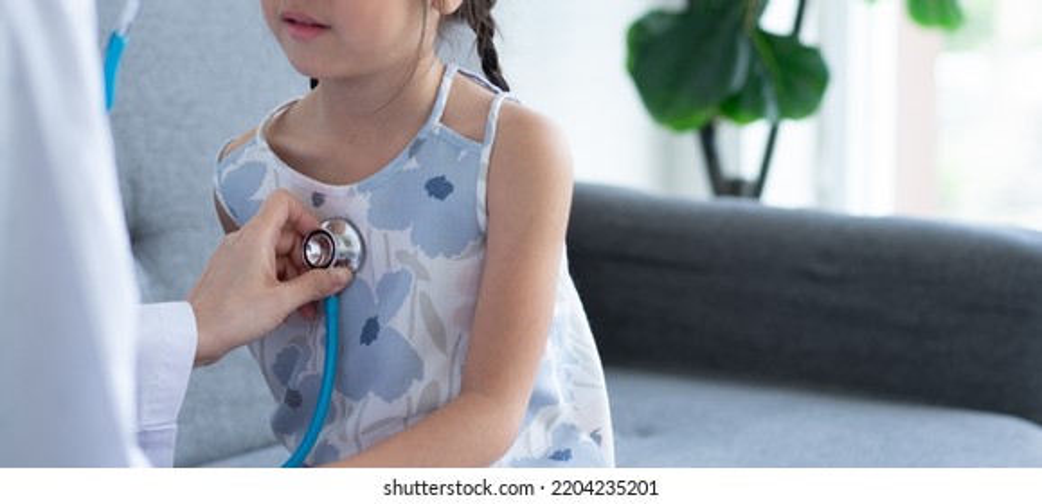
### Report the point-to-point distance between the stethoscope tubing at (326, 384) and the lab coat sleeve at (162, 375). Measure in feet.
0.5

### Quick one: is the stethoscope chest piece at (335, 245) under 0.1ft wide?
no

